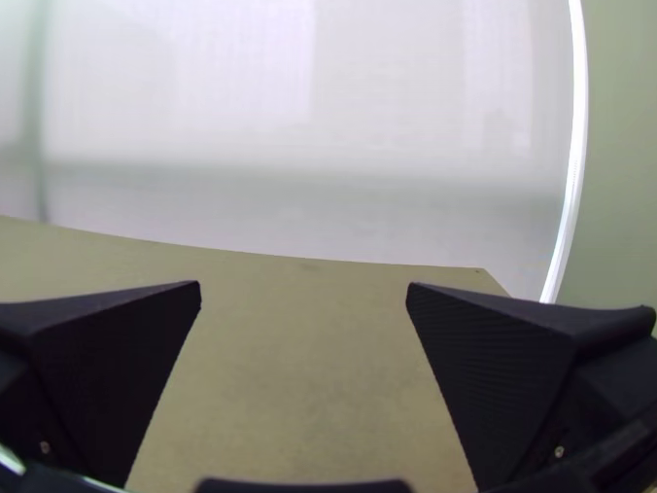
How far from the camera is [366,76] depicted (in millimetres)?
554

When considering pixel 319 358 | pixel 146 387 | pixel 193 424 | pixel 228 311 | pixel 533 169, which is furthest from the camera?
pixel 533 169

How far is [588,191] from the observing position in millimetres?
583

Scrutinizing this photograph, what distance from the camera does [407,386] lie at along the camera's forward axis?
281mm

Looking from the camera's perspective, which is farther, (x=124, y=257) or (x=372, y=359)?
(x=124, y=257)

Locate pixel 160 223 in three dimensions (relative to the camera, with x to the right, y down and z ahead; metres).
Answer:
(-0.361, -0.044, 0.657)

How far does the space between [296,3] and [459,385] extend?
0.66 metres

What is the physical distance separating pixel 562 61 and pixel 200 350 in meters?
0.84

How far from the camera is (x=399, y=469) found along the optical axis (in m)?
0.19

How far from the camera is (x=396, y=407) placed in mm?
255

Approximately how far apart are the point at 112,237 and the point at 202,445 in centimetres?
52.5

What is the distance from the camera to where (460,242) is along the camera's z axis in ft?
2.16

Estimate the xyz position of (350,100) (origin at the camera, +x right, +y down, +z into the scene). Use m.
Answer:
(0.043, -0.265, 0.570)

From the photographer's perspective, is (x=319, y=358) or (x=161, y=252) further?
(x=161, y=252)

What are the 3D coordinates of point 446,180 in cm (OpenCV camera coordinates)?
(23.3, -12.4, 61.7)

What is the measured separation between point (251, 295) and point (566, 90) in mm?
752

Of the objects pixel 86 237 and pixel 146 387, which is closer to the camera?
pixel 146 387

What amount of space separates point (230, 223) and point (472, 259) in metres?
0.51

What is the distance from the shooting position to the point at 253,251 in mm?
671

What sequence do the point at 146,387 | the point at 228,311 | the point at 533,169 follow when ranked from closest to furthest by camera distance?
the point at 146,387
the point at 228,311
the point at 533,169

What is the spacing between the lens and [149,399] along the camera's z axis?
0.237 ft

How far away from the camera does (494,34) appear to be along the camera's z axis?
51.1 cm

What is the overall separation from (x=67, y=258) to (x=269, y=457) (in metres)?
0.49
